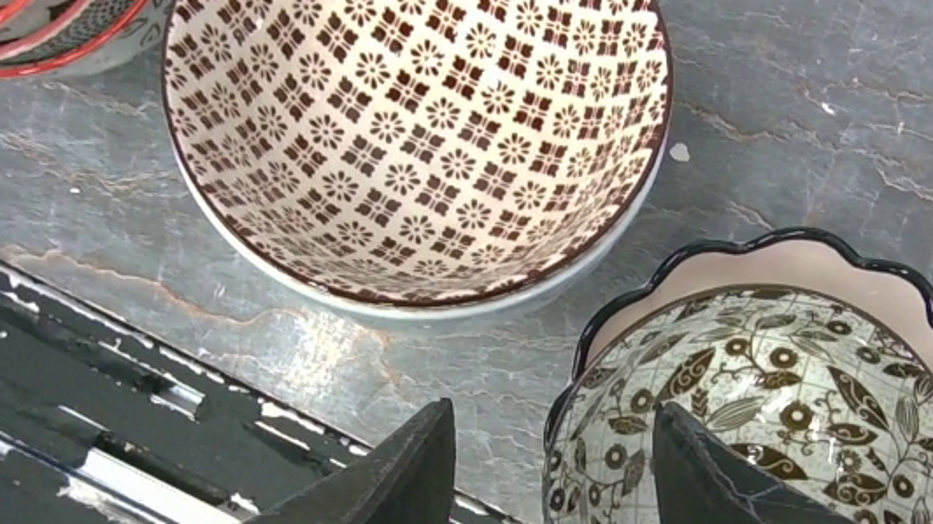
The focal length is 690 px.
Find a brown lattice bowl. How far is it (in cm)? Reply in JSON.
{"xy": [418, 114], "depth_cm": 20.3}
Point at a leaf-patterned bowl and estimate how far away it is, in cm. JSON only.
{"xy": [804, 382], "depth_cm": 22.4}
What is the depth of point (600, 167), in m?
0.180
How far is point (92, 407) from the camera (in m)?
0.260
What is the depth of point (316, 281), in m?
0.142
